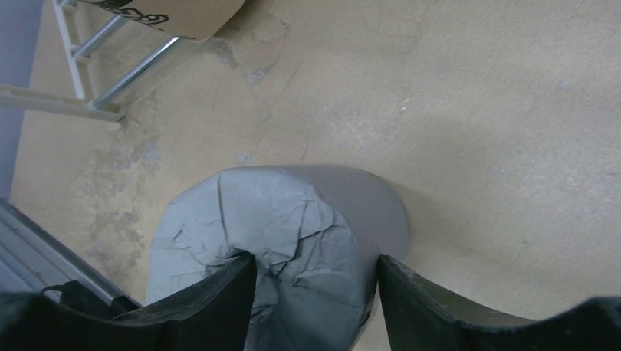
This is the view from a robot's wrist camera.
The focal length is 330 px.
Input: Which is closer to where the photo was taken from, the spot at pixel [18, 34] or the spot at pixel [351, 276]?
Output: The spot at pixel [351, 276]
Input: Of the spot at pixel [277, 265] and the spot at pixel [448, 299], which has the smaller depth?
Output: The spot at pixel [448, 299]
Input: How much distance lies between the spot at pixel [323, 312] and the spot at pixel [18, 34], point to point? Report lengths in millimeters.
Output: 512mm
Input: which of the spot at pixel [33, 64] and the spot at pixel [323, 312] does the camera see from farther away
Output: The spot at pixel [33, 64]
